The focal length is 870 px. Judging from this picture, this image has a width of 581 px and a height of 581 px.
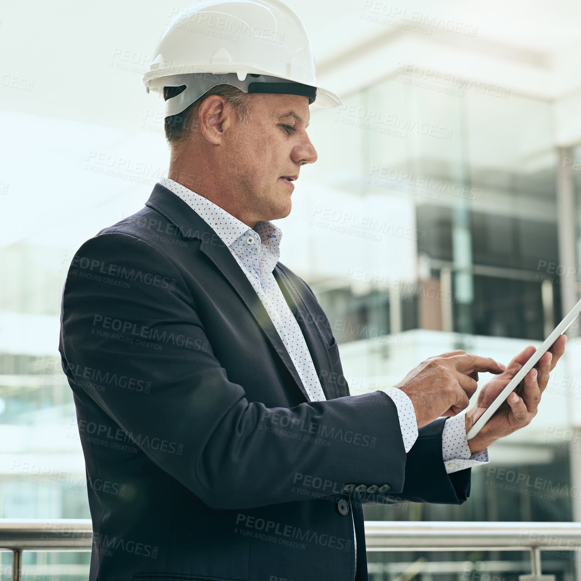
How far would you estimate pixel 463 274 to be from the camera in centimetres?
1250

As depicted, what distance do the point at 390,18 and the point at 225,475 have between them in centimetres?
955

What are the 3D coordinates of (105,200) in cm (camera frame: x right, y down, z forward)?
(-282, -138, 1333)

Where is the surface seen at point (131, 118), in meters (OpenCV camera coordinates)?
(-1.99, -2.16, 10.98)

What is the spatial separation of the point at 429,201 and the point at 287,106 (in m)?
10.7

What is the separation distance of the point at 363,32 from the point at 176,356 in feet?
32.7

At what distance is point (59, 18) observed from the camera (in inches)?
343

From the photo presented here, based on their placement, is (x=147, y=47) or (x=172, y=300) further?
(x=147, y=47)

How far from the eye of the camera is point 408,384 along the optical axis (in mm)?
1415

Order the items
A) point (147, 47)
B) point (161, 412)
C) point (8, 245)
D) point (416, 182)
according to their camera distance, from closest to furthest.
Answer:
point (161, 412) < point (147, 47) < point (416, 182) < point (8, 245)

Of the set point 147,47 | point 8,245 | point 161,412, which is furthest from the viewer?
point 8,245

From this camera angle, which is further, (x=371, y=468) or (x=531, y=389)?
(x=531, y=389)

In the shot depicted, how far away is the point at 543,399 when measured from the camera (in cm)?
1224

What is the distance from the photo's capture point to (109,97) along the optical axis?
33.9ft

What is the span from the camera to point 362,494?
1534mm

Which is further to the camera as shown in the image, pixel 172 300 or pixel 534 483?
pixel 534 483

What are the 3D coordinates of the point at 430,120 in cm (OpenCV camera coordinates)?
(190, -231, 1192)

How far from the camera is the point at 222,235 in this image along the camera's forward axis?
1590 mm

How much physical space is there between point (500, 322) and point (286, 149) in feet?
38.0

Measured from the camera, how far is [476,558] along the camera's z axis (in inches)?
438

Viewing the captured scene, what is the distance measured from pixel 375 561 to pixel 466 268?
14.1ft

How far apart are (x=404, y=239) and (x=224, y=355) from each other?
10541 millimetres

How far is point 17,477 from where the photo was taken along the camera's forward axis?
1415cm
